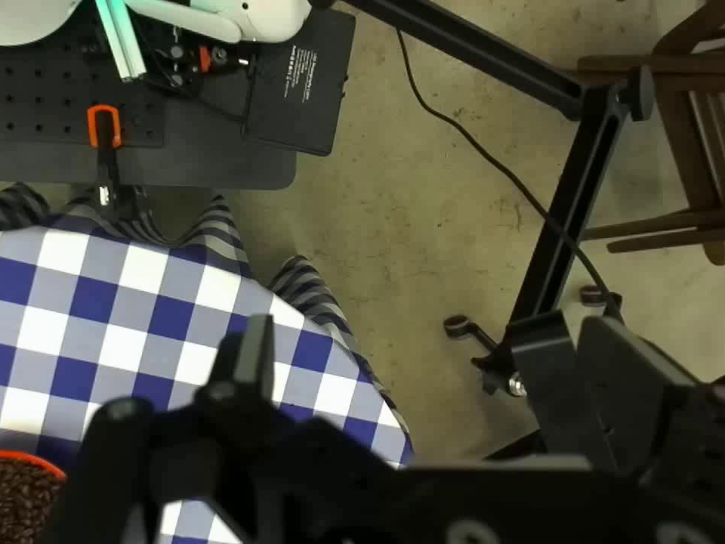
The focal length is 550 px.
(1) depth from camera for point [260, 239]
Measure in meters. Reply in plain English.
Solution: I'd say 1.3 meters.
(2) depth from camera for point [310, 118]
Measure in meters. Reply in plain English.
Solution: I'd say 0.6 meters.
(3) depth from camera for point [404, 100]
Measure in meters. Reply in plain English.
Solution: I'd say 1.4 meters.
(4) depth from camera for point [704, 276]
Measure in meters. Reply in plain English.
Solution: I'd say 1.7 meters.
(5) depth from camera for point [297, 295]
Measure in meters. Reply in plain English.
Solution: I'd say 0.9 meters.
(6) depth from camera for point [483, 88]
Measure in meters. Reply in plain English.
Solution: I'd say 1.4 meters.
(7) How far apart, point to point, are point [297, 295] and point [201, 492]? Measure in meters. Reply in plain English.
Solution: Around 0.8 meters, point to point.
